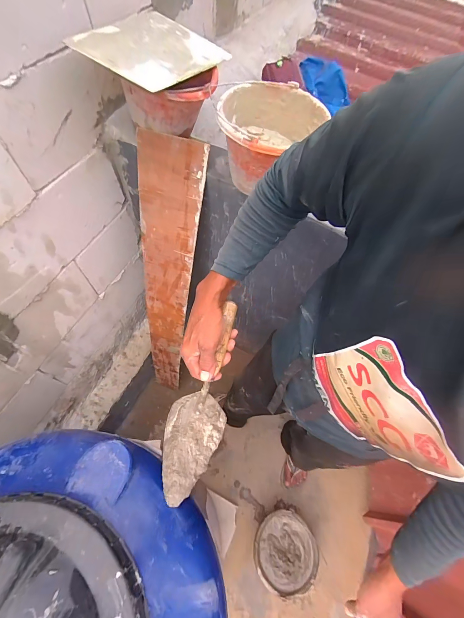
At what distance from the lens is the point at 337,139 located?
0.739 ft

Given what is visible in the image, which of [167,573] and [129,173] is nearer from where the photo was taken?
[167,573]

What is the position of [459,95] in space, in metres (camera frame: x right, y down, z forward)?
(0.124, -0.117, 0.155)

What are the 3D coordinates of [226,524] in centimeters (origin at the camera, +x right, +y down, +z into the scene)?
(-2.2, 85.6, 112.1)

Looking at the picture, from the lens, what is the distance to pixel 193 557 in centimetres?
49.2

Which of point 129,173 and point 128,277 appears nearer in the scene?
point 129,173

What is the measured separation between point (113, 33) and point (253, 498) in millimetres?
1543

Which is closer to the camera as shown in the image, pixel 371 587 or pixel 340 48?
pixel 371 587

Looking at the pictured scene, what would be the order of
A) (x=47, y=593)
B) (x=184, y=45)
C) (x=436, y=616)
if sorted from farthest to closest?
1. (x=436, y=616)
2. (x=184, y=45)
3. (x=47, y=593)

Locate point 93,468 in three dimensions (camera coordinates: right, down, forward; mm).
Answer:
(-253, 292, 517)

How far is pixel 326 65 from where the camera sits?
877mm

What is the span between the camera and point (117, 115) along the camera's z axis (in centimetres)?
72.4

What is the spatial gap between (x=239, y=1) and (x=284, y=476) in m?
1.88

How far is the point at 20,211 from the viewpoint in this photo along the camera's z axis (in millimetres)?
632

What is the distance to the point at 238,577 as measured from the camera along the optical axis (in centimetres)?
110.4

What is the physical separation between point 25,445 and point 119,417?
2.836 ft

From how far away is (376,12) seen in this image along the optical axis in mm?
1416

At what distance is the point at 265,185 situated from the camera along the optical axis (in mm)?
398

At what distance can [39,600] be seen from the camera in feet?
1.23

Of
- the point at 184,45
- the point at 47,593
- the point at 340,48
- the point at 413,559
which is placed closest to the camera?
the point at 47,593

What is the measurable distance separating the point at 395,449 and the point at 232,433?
1.13 metres

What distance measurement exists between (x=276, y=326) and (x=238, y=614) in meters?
1.07

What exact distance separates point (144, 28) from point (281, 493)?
63.19 inches
